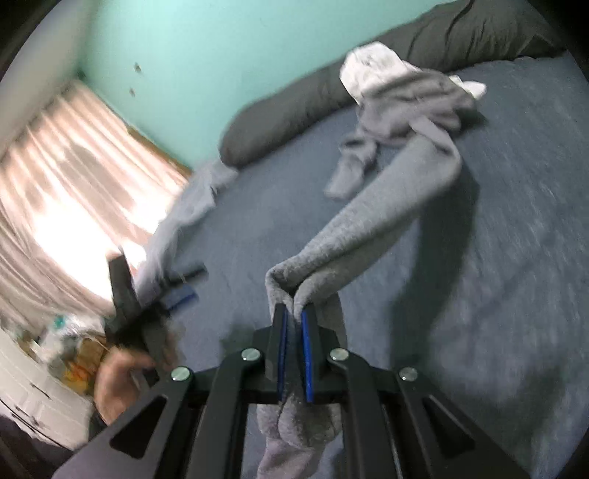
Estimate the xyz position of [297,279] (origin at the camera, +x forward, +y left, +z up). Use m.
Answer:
(0.129, -0.003, -0.015)

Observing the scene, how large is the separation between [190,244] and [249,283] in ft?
2.261

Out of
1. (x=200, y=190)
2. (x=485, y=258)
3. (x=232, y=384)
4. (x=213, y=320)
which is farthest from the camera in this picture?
(x=200, y=190)

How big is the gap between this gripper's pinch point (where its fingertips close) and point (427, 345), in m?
0.150

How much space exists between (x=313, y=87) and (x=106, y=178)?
5.533 feet

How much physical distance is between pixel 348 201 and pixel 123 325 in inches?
15.89

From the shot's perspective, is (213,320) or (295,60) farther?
(295,60)

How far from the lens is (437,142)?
0.213 meters

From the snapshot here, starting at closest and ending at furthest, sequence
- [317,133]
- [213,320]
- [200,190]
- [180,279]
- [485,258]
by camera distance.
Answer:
[485,258] → [180,279] → [213,320] → [317,133] → [200,190]

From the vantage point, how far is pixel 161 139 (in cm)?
154.4

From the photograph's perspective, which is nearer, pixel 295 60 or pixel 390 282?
pixel 390 282

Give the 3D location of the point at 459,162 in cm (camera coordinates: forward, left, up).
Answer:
(19.8, -19.7, 10.7)

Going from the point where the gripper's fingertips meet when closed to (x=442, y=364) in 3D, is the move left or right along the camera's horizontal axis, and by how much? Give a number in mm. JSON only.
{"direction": "right", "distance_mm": 139}

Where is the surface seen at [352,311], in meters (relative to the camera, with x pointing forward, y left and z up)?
(0.265, -0.073, -0.072)

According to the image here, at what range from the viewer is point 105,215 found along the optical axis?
128.1 centimetres

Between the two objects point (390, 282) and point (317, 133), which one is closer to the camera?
point (390, 282)

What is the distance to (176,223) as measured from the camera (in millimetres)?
1055

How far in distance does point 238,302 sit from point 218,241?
37.8 centimetres

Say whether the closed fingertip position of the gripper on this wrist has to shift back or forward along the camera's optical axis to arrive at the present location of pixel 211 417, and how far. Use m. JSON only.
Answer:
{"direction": "back", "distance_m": 0.083}

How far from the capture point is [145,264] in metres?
0.976

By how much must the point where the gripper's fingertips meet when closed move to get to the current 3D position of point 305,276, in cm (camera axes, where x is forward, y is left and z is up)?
(0.1, -0.6, 2.3)

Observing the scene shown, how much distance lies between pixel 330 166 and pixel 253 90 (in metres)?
0.892

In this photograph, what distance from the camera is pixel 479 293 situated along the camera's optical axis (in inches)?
6.49

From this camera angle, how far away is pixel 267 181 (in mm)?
794

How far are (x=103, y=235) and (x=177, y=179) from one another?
826 mm

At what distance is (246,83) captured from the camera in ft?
3.198

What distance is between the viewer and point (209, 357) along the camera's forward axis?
405mm
